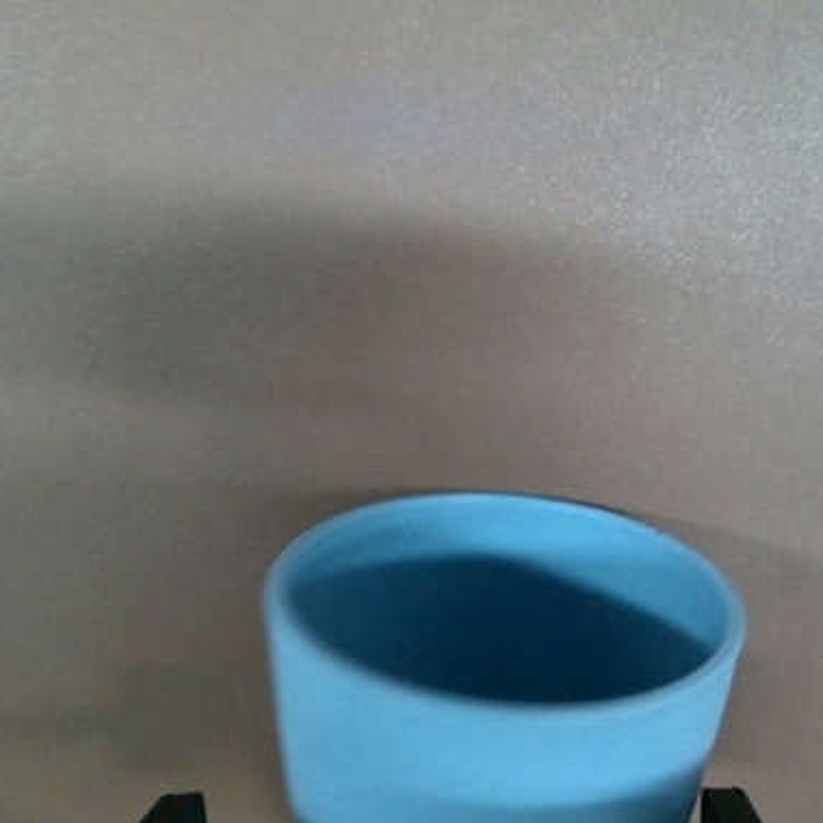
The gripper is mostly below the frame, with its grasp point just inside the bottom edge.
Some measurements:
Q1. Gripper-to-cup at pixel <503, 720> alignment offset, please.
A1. Right by 0.4 inches / up by 1.4 inches.

